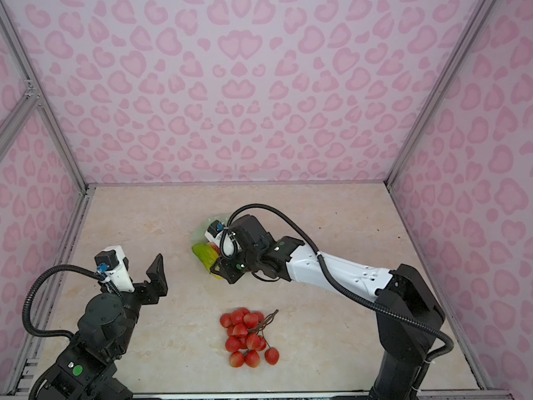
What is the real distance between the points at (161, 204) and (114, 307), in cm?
69.7
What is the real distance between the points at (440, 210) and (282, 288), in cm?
56.5
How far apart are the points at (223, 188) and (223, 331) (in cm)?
54.4
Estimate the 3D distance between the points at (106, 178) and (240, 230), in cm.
76.7
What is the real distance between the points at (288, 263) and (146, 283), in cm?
27.2
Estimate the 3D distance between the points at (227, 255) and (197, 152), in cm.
51.7
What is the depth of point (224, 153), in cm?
116.7
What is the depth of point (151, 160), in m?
1.183
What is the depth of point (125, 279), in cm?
60.4
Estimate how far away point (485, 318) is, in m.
0.850
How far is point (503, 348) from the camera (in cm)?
79.5
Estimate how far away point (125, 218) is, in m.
1.141
